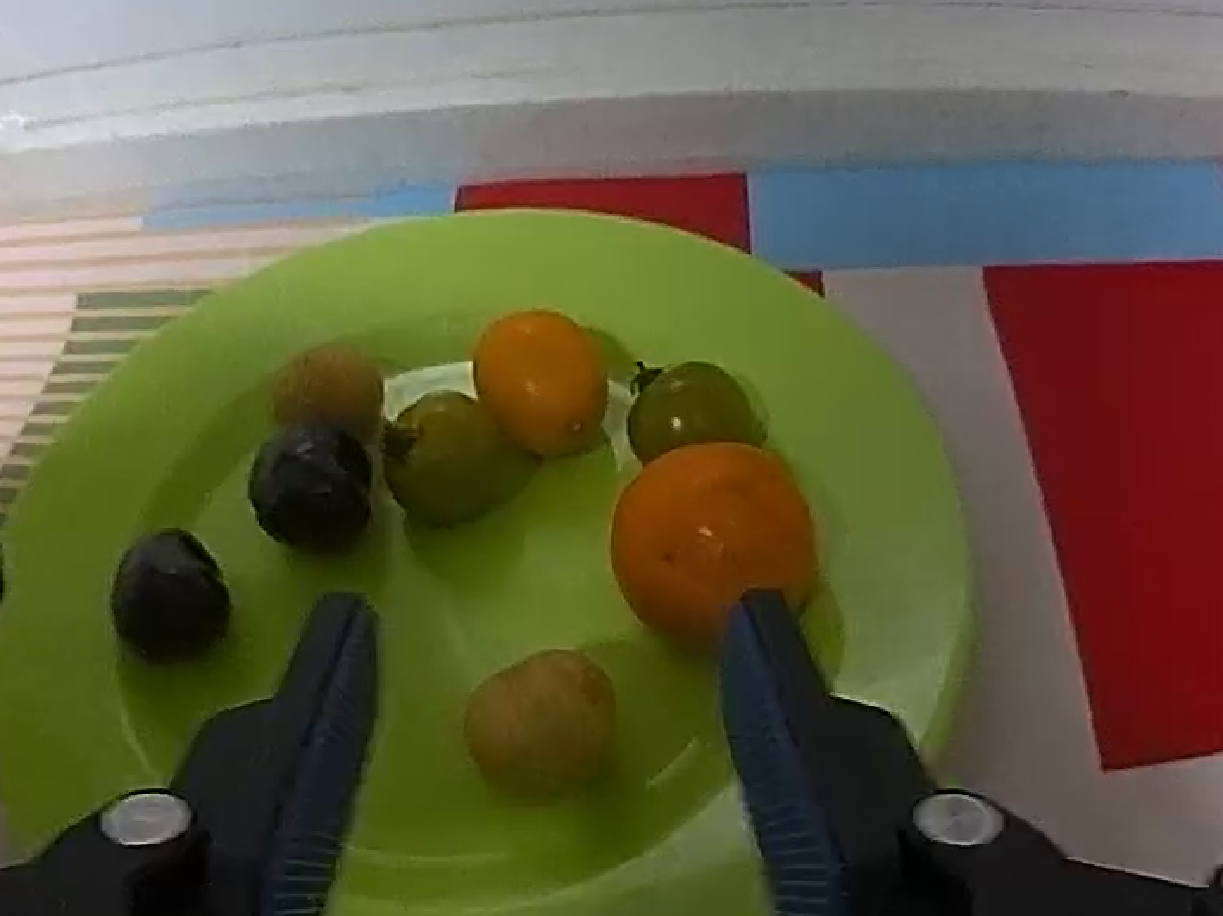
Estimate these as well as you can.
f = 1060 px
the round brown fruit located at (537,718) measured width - 2.8 centimeters.
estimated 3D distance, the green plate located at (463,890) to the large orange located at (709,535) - 8.0 centimeters.
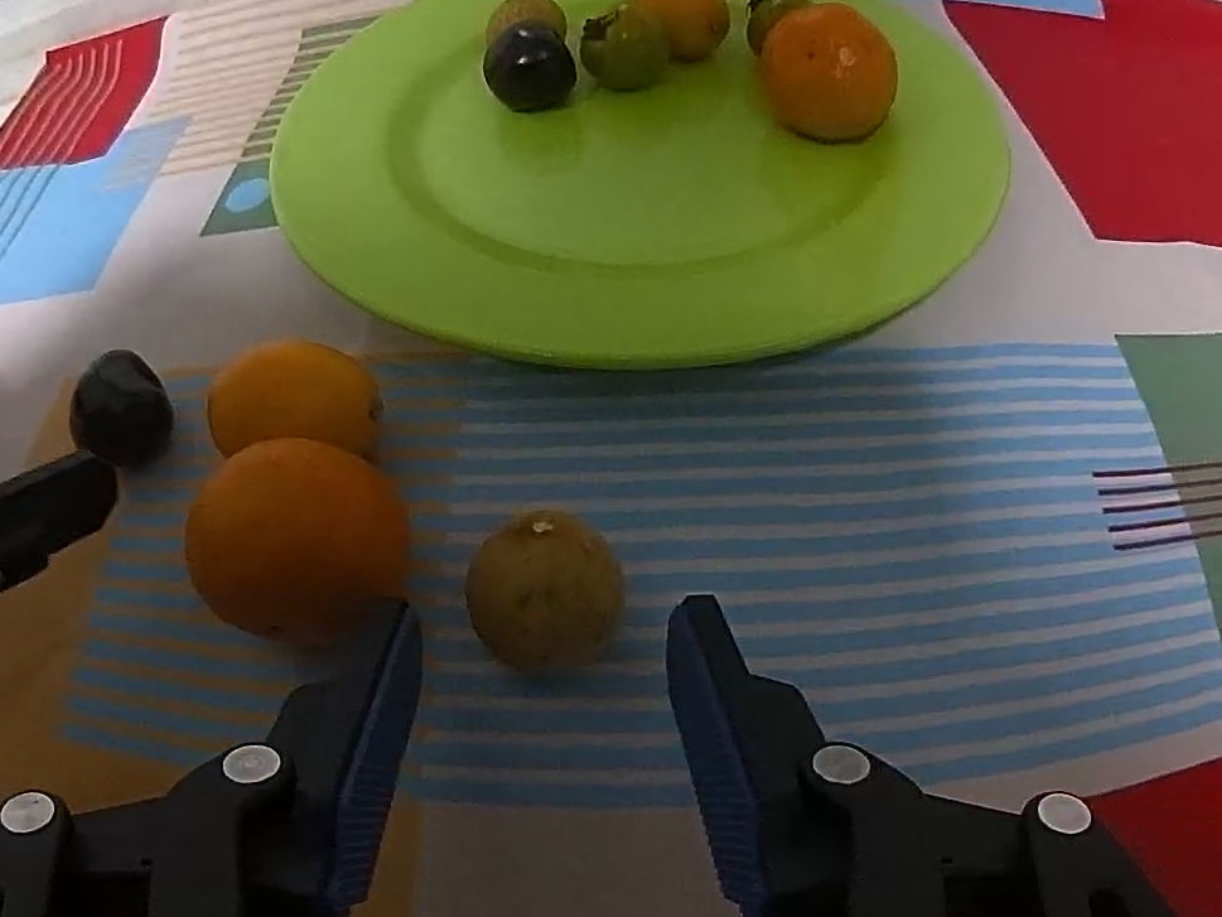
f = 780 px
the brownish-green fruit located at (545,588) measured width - 2.7 centimeters.
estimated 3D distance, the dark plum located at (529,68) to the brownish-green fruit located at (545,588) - 16.1 centimeters.
